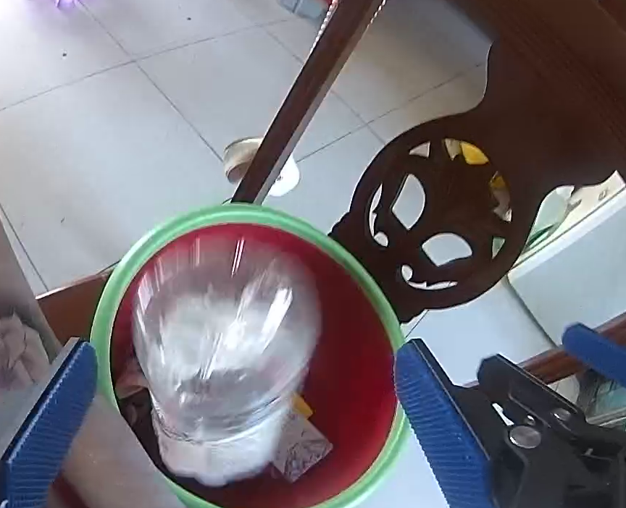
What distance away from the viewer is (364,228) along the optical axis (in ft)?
1.50

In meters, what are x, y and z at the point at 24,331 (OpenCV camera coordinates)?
(-0.139, 0.040, 0.183)

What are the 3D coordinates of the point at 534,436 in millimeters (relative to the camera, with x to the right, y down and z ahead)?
(46, 37, 77)

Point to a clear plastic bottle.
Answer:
[225, 358]

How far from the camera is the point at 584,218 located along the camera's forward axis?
4.049 ft

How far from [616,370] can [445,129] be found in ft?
0.81

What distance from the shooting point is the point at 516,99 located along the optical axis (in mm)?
317

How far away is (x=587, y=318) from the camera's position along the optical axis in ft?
4.40

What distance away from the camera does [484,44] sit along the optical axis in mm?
2526

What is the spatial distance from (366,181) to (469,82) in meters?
2.04

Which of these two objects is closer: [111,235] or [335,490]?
[335,490]

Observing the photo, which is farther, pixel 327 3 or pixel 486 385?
pixel 327 3

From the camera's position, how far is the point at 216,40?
1.46 m

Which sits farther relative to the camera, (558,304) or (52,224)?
(558,304)

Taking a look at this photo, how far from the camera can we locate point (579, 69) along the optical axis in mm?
275

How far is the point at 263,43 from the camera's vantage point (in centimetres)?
155.8

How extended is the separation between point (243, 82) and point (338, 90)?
1.265 ft

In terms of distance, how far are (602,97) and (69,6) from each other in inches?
65.52
